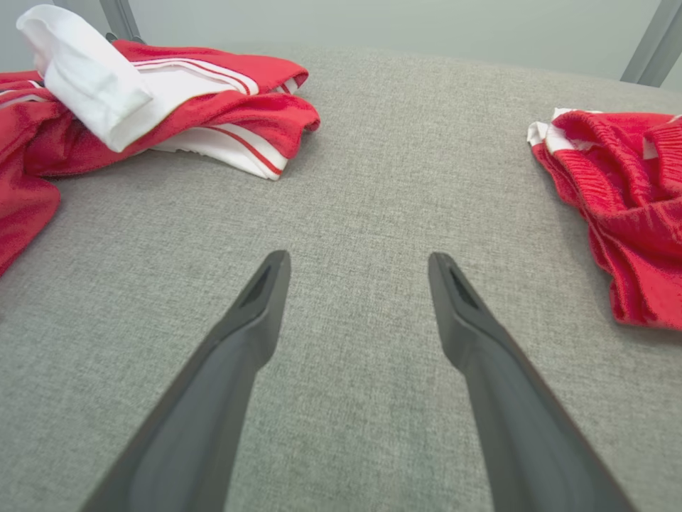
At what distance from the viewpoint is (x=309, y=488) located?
0.389ft

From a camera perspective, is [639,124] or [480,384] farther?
[639,124]

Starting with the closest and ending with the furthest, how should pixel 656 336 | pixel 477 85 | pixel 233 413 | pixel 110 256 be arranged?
1. pixel 233 413
2. pixel 656 336
3. pixel 110 256
4. pixel 477 85

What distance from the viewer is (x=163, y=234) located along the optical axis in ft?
0.592

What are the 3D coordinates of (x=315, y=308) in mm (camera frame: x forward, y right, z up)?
(154, -11, -23)

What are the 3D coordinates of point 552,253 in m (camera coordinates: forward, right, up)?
(0.168, 0.104, 0.001)

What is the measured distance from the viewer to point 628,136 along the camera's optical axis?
0.180 m

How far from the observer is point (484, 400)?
2.72 inches

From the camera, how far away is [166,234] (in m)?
0.180

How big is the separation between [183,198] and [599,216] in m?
0.211

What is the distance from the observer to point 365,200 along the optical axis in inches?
7.56

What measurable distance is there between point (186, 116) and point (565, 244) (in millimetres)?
210

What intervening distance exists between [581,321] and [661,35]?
0.656 meters

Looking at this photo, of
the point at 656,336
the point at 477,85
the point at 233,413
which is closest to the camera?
the point at 233,413

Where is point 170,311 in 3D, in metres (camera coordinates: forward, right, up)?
(0.155, -0.076, -0.025)

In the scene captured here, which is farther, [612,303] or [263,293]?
[612,303]

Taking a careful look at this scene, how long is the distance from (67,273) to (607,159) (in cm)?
28.3

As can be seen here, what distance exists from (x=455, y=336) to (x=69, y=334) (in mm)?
160

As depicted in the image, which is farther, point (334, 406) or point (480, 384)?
point (334, 406)

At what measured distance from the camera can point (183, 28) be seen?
0.684 m

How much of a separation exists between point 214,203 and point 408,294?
0.384 feet

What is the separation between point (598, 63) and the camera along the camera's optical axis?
556mm

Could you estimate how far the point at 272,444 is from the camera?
0.412 ft
